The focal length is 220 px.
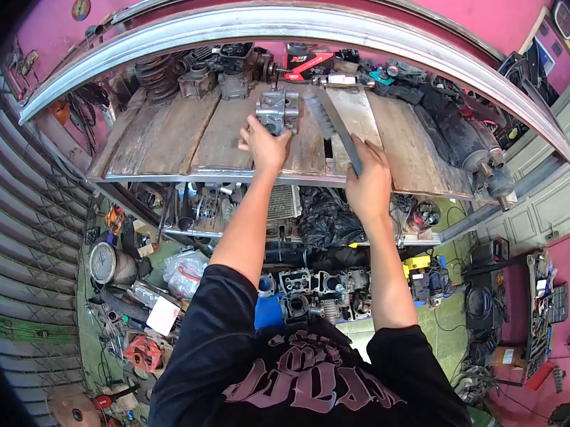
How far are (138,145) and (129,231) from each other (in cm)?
138.1

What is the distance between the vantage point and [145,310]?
38.64 inches

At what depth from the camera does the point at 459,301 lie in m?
1.305

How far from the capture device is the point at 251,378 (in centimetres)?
24.4

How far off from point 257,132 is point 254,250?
25.4 centimetres

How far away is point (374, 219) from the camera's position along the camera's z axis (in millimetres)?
331

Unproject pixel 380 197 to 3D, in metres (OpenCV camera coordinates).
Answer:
(0.152, -0.026, 0.327)

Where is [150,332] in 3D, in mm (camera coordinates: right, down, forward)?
(-752, 644, 908)

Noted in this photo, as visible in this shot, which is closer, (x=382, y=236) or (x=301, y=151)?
(x=382, y=236)

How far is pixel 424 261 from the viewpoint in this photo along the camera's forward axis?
2.976ft

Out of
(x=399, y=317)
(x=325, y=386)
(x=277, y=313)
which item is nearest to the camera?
(x=325, y=386)

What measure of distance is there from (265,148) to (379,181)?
246 millimetres

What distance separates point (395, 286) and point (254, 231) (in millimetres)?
263

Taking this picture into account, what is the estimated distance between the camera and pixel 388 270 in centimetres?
33.2

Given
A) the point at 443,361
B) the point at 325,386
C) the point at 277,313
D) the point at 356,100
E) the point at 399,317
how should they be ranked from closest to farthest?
the point at 325,386 → the point at 399,317 → the point at 356,100 → the point at 277,313 → the point at 443,361

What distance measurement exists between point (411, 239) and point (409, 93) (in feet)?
2.494

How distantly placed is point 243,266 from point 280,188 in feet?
1.791

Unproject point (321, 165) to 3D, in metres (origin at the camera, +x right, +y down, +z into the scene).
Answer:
(0.088, -0.118, 0.530)

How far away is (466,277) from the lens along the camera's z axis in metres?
1.342

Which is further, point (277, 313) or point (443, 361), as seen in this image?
point (443, 361)

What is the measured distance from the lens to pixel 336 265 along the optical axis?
130.9cm

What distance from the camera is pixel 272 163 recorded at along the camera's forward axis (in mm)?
449
